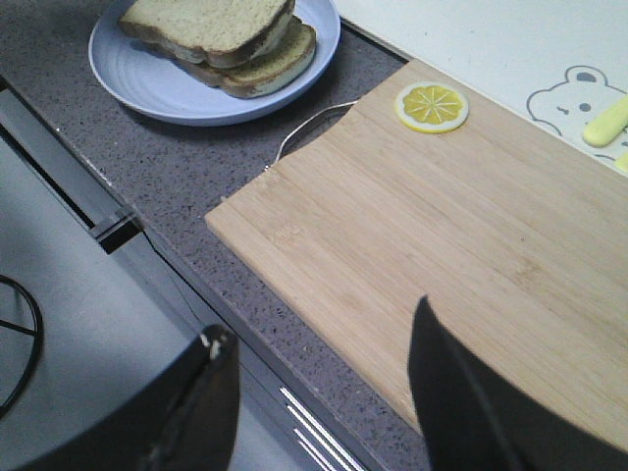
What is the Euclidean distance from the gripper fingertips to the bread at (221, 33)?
It's 0.349 meters.
